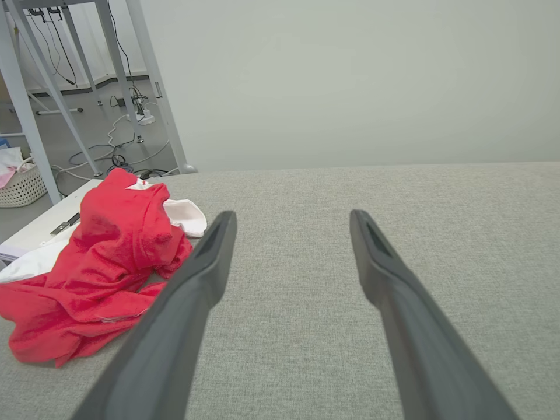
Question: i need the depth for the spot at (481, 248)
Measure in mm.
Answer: about 284 mm

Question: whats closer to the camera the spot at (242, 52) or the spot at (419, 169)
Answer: the spot at (419, 169)

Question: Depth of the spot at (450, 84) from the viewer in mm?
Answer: about 576 mm

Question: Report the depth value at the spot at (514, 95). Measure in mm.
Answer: about 578 mm

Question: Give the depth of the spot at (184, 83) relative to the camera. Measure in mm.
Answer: about 621 mm

